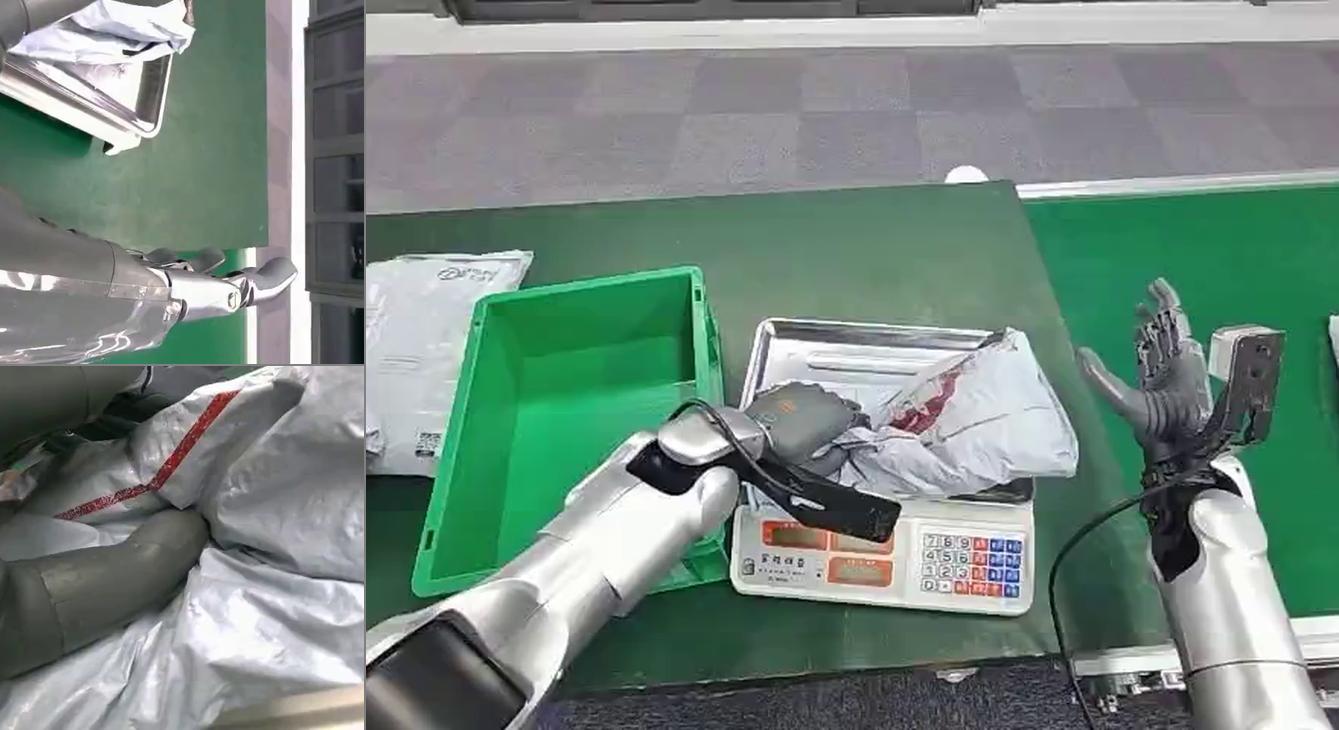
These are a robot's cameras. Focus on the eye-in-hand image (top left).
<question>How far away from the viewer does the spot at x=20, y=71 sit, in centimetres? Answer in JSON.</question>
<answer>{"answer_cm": 23.8}</answer>
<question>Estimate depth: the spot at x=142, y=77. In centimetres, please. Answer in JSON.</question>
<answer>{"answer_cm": 31.9}</answer>
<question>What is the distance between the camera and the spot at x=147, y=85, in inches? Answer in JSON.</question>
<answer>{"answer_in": 12.6}</answer>
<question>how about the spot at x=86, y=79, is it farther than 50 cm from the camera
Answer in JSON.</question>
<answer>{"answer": false}</answer>
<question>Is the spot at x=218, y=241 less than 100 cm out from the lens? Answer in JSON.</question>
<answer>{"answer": true}</answer>
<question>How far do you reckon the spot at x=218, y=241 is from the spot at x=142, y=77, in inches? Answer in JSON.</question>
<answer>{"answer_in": 12.5}</answer>
